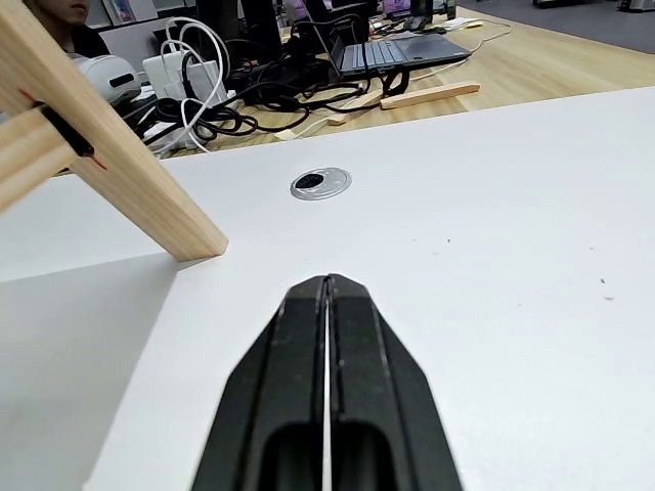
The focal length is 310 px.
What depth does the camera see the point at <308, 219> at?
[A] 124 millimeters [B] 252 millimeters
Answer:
[B] 252 millimeters
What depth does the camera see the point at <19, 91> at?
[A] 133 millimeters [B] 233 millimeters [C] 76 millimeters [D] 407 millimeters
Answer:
[A] 133 millimeters
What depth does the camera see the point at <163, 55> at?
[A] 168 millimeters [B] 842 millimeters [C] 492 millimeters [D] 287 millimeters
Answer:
[C] 492 millimeters
